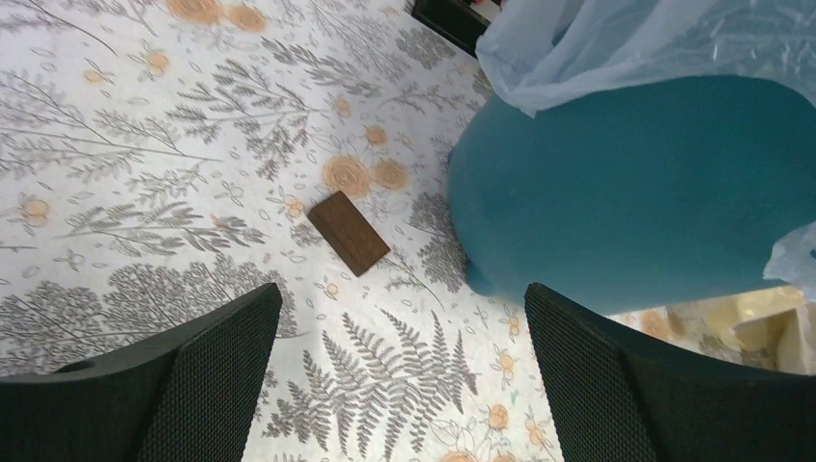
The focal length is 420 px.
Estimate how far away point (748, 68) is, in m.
0.15
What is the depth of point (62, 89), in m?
0.26
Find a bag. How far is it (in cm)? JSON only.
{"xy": [636, 42], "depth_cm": 15.7}
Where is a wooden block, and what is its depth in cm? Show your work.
Pixel: (358, 244)
Opposite edges: (322, 202), (374, 263)
Size in pixels = sqrt((374 - 322)^2 + (263 - 202)^2) = 80 px
Physical size: about 5.8 cm
Depth = focal length * physical size / size in pixels = 420 * 5.8 / 80 = 30.4 cm
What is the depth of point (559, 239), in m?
0.25
